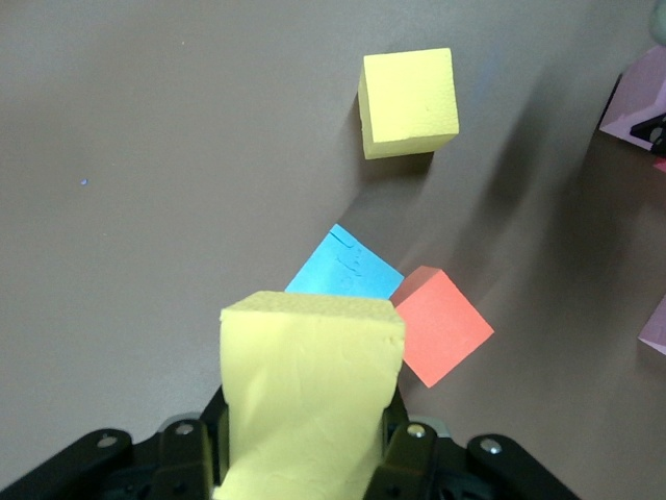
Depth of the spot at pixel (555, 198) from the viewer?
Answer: 13.4 inches
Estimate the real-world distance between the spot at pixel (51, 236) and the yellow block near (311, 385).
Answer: 12.4 inches
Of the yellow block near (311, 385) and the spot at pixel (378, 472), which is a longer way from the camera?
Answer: the yellow block near (311, 385)
